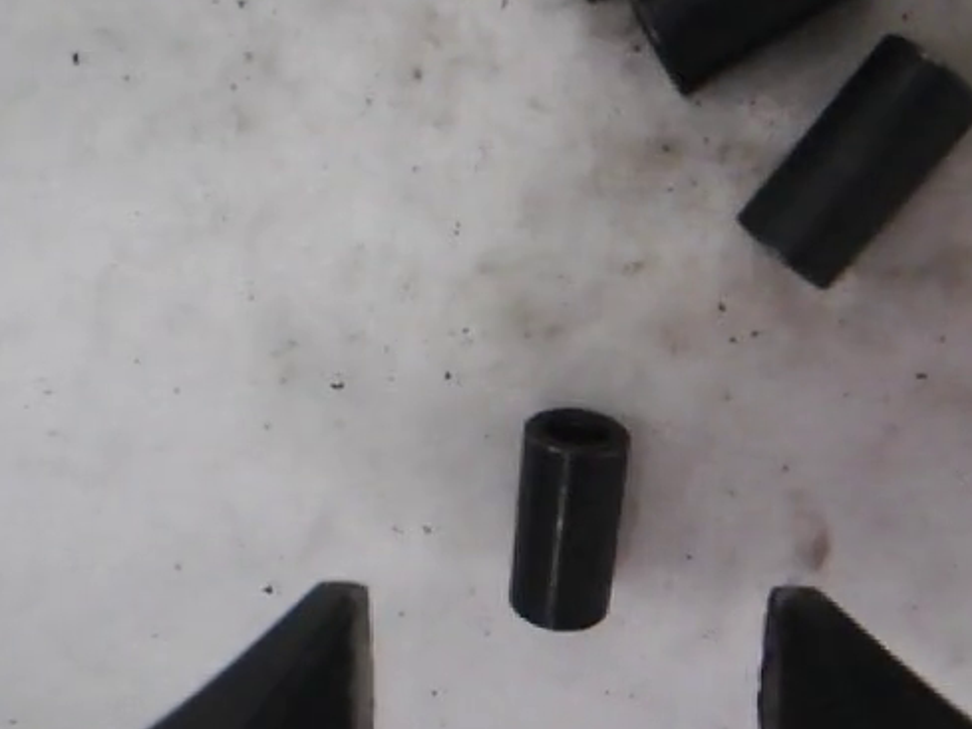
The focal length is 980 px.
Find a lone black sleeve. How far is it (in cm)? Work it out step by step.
Location: (571, 517)
Edges: (559, 631), (578, 407)
Size in the image = √((578 − 559)² + (631 − 407)²) = 225 px
Actual size ≈ 3.8 cm
Distance = focal length × actual size ÷ size in the image = 980 × 3.8 ÷ 225 = 16.6 cm
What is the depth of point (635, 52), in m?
0.148
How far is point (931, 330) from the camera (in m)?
0.162
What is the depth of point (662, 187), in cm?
15.5
